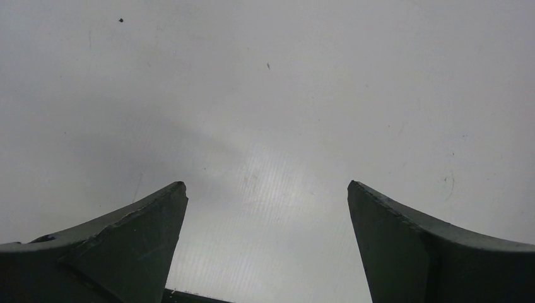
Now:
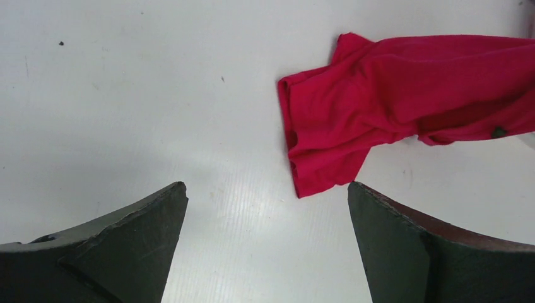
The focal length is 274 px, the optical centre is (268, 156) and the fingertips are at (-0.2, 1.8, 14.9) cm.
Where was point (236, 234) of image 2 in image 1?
[265, 220]
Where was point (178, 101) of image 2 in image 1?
[223, 84]
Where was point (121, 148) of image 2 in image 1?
[166, 124]
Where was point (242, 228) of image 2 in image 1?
[271, 216]
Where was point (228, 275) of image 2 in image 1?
[253, 258]
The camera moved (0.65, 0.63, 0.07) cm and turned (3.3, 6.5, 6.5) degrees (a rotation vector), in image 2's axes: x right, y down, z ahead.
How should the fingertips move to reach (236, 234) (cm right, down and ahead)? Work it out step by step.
In image 1: (265, 220)
Lens distortion: small
With the camera's turn undone = (265, 220) rotated by (-3.3, -6.5, -6.5) degrees = (242, 239)
Parallax in x = 242 − 236 = 6 px, too small to triangulate
Depth by eye ≈ 31.6 cm
Right of the camera = (x − centre x) × depth / focal length = (236 − 268) × 31.6 / 274 = -3.7 cm
Down from the camera = (y − centre y) × depth / focal length = (234 − 156) × 31.6 / 274 = 9.0 cm
Offset = (right, down, depth) − fingertips = (-3.7, 9.0, 31.6) − (-0.2, 1.8, 14.9) = (-3.5, 7.2, 16.7) cm
If I closed now, would that point be between the fingertips? no
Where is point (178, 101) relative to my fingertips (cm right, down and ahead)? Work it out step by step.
In image 1: (223, 84)
Lens distortion: small
With the camera's turn undone = (223, 84) rotated by (-3.3, -6.5, -6.5) degrees = (184, 106)
Parallax in x = 184 − 178 = 6 px, too small to triangulate
Depth by eye ≈ 30.1 cm
Right of the camera = (x − centre x) × depth / focal length = (178 − 268) × 30.1 / 274 = -9.9 cm
Down from the camera = (y − centre y) × depth / focal length = (101 − 156) × 30.1 / 274 = -6.0 cm
Offset = (right, down, depth) − fingertips = (-9.9, -6.0, 30.1) − (-0.2, 1.8, 14.9) = (-9.7, -7.8, 15.2) cm
If I closed now, would that point be between the fingertips? no
